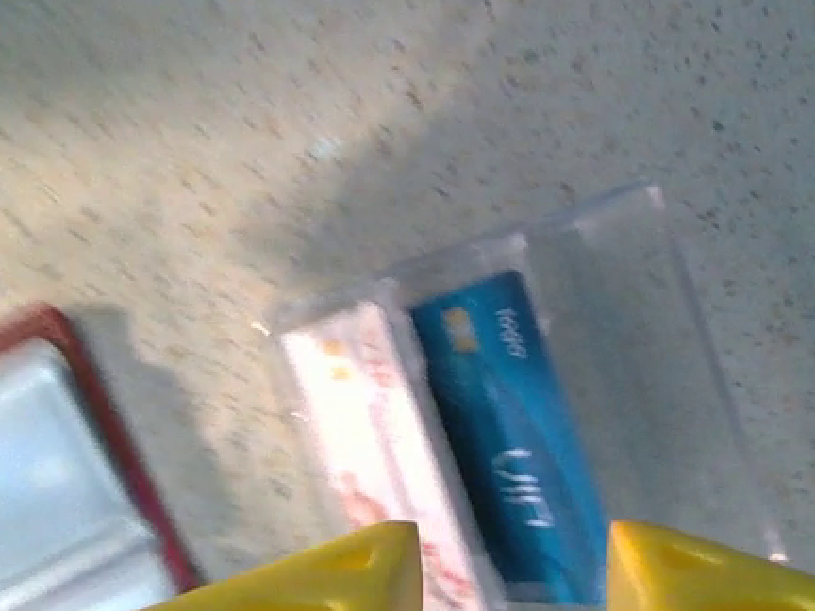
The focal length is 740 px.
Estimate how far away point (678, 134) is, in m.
0.232
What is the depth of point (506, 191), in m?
0.232
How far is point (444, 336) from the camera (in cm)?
19.4
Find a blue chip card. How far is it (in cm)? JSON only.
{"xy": [493, 381], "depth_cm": 18.7}
